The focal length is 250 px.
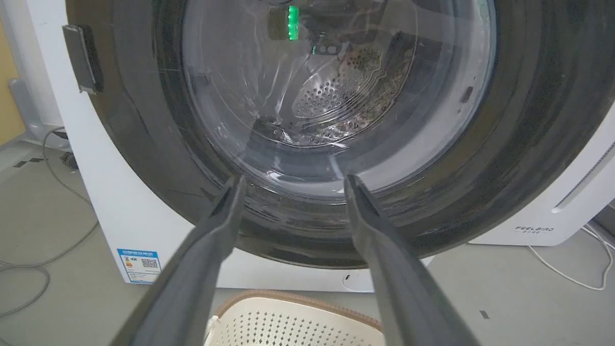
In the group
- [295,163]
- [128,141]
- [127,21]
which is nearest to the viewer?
[127,21]

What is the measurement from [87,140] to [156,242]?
7.95 inches

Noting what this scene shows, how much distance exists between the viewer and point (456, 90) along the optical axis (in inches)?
12.62

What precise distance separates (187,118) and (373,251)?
0.932 feet

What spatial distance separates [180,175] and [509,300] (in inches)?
33.62

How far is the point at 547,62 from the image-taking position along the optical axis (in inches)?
9.40

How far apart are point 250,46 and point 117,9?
0.133 m

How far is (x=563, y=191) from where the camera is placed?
657 mm

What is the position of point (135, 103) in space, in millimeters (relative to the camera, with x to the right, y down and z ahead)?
(-184, -75, 255)

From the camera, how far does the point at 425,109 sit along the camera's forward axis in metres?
0.338

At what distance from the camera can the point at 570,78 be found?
234mm

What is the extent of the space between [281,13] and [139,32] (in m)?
0.150

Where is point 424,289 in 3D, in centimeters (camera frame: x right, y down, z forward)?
(2.7, 2.7, 5.9)

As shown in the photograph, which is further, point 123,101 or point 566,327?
point 566,327

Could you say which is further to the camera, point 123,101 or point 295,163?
point 295,163

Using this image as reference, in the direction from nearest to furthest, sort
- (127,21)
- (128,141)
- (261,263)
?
(127,21)
(128,141)
(261,263)

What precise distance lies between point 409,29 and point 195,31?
0.247m

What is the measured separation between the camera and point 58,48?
237 millimetres

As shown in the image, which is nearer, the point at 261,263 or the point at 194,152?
the point at 194,152

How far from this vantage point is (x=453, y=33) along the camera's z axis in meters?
0.282

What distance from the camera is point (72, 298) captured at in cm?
47.0

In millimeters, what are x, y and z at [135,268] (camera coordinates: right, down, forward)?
(-327, 182, 458)

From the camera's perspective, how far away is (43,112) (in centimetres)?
77.2
